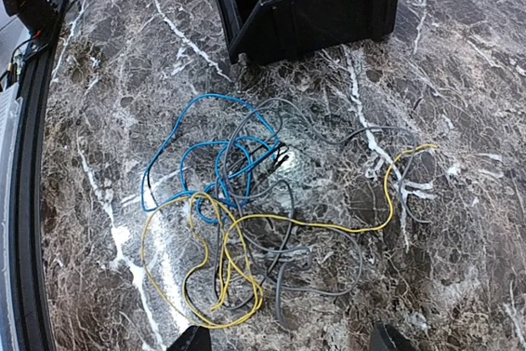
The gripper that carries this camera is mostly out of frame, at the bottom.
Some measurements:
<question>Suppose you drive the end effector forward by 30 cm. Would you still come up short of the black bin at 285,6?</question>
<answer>no</answer>
